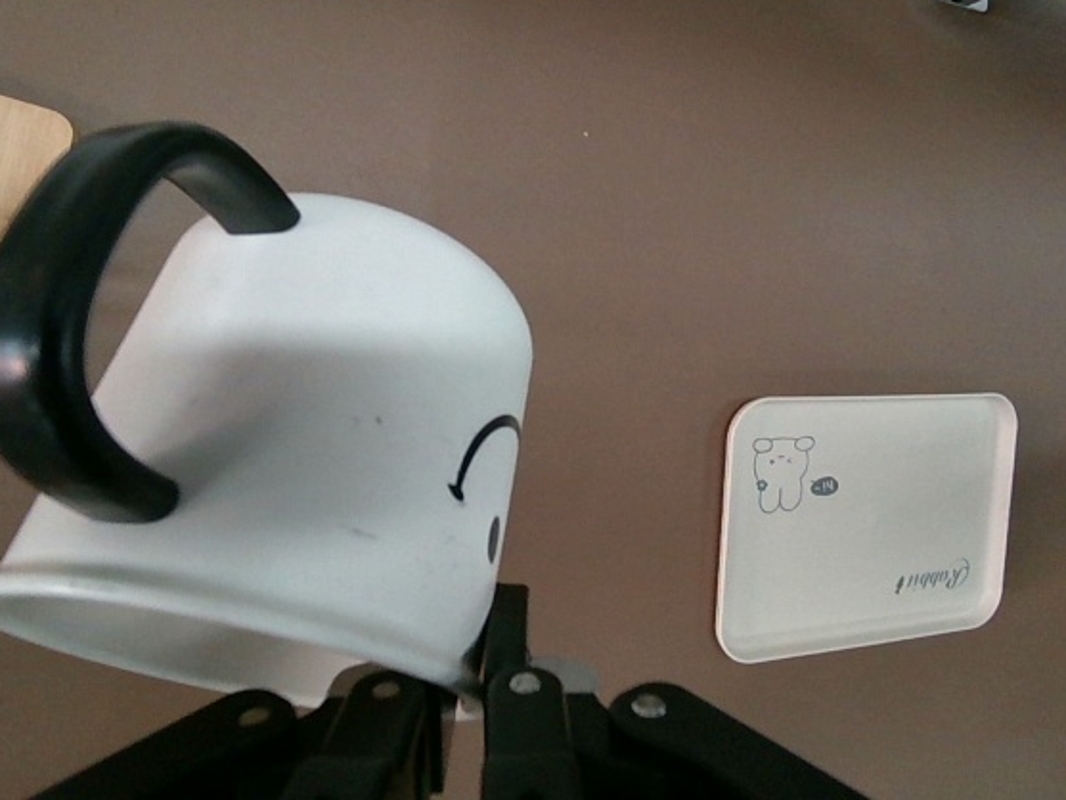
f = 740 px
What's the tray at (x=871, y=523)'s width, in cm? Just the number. 22.0
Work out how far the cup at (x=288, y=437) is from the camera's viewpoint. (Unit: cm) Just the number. 11.7
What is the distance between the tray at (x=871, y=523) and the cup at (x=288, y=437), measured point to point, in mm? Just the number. 637
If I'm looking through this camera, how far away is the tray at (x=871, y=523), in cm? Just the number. 63.9
